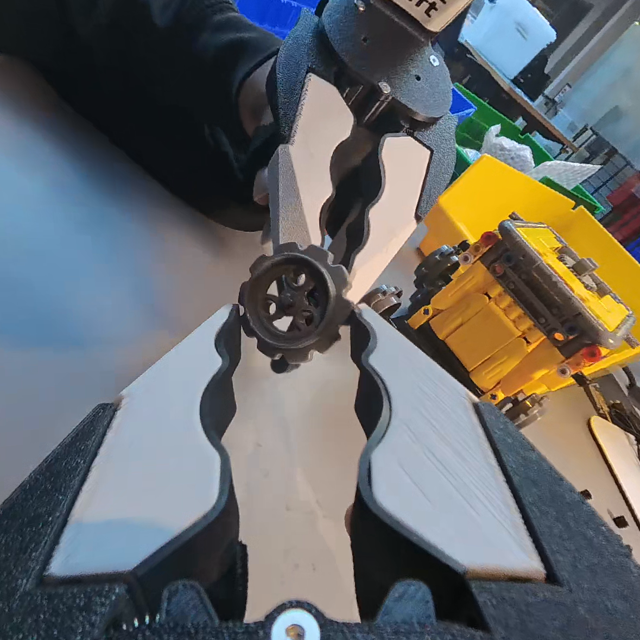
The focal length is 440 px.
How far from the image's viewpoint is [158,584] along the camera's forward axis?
60 millimetres

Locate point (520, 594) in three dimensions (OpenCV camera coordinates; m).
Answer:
(0.027, 0.038, 0.058)

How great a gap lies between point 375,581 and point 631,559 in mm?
134

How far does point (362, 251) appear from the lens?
0.174 m

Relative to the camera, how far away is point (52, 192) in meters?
0.224

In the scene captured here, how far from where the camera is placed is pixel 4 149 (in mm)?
224

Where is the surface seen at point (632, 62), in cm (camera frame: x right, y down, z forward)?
(337.8, -276.8, 517.6)

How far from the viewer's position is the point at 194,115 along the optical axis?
0.292 meters

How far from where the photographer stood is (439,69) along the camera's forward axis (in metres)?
0.226

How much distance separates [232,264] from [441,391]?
0.652 ft

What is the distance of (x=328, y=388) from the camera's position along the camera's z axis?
9.79 inches

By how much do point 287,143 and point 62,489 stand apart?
145mm

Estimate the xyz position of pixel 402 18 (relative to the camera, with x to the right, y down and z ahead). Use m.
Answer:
(0.038, -0.142, 0.222)

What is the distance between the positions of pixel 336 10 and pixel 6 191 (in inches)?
6.82

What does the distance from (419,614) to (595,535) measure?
3.2 centimetres

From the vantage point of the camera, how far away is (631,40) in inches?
208.62

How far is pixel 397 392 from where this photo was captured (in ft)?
0.317
